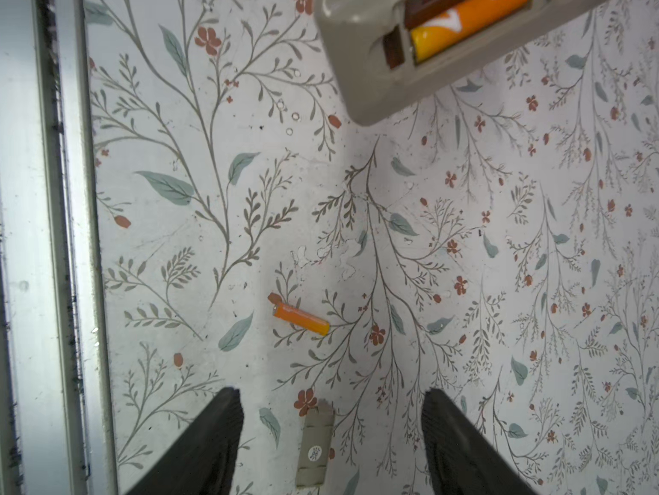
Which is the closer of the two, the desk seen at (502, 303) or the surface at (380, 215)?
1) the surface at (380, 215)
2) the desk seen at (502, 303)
1
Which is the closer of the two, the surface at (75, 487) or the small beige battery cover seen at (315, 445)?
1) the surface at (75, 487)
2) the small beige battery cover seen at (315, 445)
1
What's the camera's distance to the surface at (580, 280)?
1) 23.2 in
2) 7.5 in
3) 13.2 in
3
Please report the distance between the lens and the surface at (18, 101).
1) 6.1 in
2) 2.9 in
1
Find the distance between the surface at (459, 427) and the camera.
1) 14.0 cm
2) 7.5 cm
2
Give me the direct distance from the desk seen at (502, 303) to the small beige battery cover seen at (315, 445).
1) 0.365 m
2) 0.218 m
2
